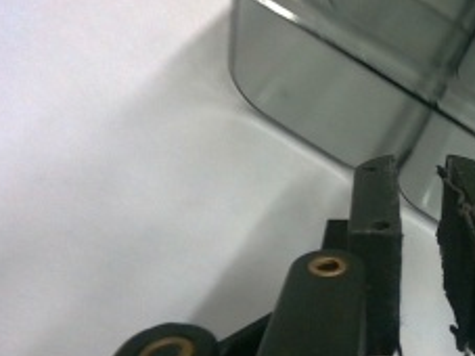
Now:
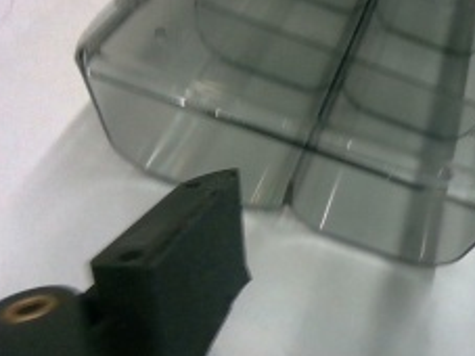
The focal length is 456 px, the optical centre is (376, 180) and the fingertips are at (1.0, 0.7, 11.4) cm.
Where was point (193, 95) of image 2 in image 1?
[330, 28]
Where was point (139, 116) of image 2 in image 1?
[269, 42]
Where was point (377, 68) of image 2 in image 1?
out of view
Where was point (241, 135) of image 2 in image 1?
[362, 78]
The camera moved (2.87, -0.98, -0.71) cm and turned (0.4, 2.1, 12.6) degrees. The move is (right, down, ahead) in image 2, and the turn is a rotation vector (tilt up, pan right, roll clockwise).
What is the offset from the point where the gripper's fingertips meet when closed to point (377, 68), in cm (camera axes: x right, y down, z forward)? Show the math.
Same point in image 1: out of view, so can't triangulate
Depth ~ 21.1 cm
Right of the camera = (x - centre x) * depth / focal length = (377 - 376) * 21.1 / 456 = 0.0 cm
Down from the camera = (y - centre y) * depth / focal length = (68 - 180) * 21.1 / 456 = -5.2 cm
Offset = (right, down, depth) - fingertips = (0.0, -5.2, 21.1) - (1.0, 0.7, 11.4) = (-1.0, -5.9, 9.7) cm
Is that point where the fingertips would close? no
